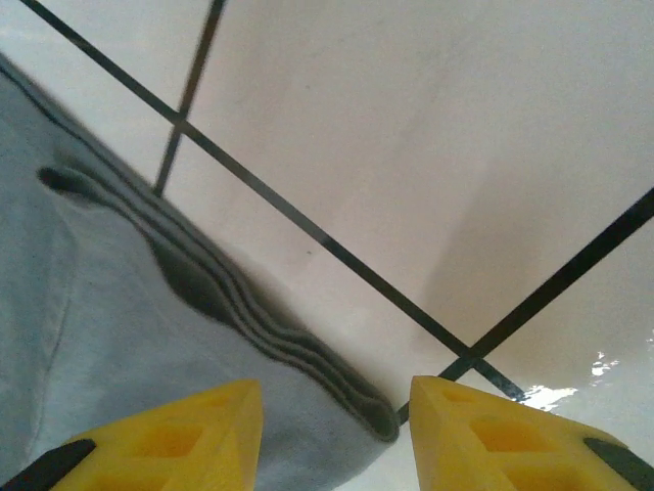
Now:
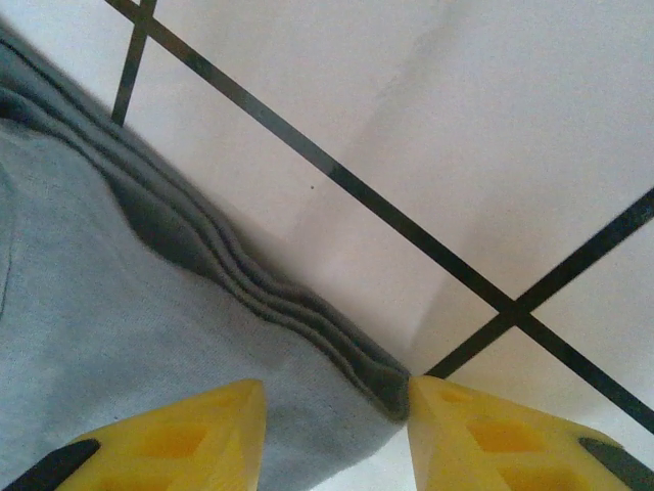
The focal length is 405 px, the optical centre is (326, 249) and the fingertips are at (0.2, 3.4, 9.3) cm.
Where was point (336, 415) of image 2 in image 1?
[332, 436]
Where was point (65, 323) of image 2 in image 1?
[110, 352]
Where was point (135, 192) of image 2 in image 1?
[169, 250]
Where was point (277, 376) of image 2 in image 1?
[283, 404]
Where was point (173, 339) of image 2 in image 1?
[197, 369]
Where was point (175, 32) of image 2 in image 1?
[203, 132]
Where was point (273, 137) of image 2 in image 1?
[274, 210]
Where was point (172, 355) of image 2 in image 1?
[196, 382]
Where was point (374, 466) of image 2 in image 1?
[365, 481]
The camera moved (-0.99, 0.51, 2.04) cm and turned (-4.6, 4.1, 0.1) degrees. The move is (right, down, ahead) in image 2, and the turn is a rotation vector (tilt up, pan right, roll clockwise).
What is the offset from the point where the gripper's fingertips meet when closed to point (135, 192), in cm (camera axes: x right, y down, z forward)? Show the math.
Same point in image 1: (169, 250)
Lens distortion: small
With the camera's turn undone = (169, 250) rotated by (4.6, -4.1, -0.1) degrees = (134, 217)
Parallax in y = 217 − 192 = 25 px
Pixels from centre = 217 − 249 = -32 px
Depth = (focal length × move down − pixels from centre × move ahead) ÷ parallax = (405 × 0.51 − (-32) × 2.04) ÷ 25 = (206.55 − (-65.28)) ÷ 25 = 271.83 ÷ 25 = 10.9 cm
Right of the camera = (x − centre x) × depth ÷ focal length = (135 − 326) × 10.9 ÷ 405 = -5.1 cm
Down from the camera = (y − centre y) × depth ÷ focal length = (192 − 249) × 10.9 ÷ 405 = -1.5 cm
From the fingertips = (right, down, depth) − fingertips = (-5.1, -1.5, 10.9) − (0.2, 3.4, 9.3) = (-5.3, -4.9, 1.6) cm
If I closed now, would that point be between the fingertips? no
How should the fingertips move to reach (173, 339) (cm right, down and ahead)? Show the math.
Same point in image 1: (197, 369)
Lens distortion: small
With the camera's turn undone = (197, 369) rotated by (4.6, -4.1, -0.1) degrees = (167, 337)
Parallax in x = 167 − 173 = -6 px, too small to triangulate
Estimated depth ≈ 11.2 cm
Right of the camera = (x − centre x) × depth ÷ focal length = (173 − 326) × 11.2 ÷ 405 = -4.2 cm
Down from the camera = (y − centre y) × depth ÷ focal length = (339 − 249) × 11.2 ÷ 405 = 2.5 cm
From the fingertips = (right, down, depth) − fingertips = (-4.2, 2.5, 11.2) − (0.2, 3.4, 9.3) = (-4.4, -0.9, 1.9) cm
If I closed now, would that point be between the fingertips? no
